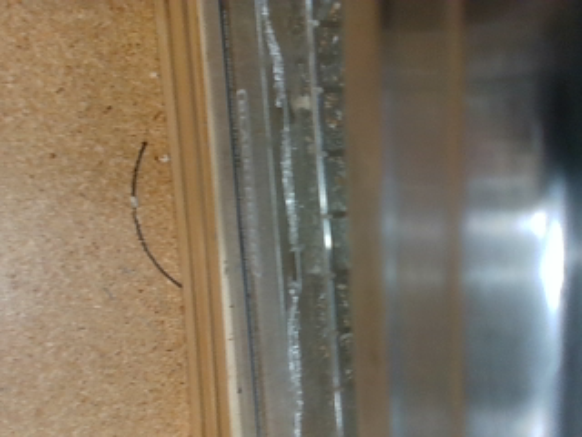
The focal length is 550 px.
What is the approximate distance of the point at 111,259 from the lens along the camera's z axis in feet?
0.877

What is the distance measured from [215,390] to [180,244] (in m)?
0.072

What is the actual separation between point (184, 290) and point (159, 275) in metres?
0.015

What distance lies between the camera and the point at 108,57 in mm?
256

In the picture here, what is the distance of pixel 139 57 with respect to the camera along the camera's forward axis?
26.3 cm

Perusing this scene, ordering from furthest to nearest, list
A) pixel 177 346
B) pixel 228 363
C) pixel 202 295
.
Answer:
1. pixel 177 346
2. pixel 202 295
3. pixel 228 363

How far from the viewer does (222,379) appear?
240 mm

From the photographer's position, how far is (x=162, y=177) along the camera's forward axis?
27.4 cm

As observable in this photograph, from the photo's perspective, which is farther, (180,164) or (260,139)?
(180,164)

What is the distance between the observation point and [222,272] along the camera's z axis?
0.224 metres

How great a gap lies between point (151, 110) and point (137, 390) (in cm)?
13.9

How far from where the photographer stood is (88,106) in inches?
10.02

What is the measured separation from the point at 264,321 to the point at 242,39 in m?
0.106

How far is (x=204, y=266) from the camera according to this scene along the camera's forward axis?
0.247m

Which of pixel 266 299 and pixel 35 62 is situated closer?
pixel 266 299

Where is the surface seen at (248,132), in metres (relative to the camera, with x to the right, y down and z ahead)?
(-0.019, -0.031, 0.205)

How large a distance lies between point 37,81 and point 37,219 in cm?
6.1

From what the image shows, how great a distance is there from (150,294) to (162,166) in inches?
2.50

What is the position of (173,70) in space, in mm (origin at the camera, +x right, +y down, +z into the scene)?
(-57, -66, 254)

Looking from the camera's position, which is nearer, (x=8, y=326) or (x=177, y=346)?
(x=8, y=326)

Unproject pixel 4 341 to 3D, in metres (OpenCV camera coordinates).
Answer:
(-0.132, 0.056, 0.250)

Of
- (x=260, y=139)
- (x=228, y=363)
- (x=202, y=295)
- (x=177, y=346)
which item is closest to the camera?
(x=260, y=139)

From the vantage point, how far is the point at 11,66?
0.782 feet
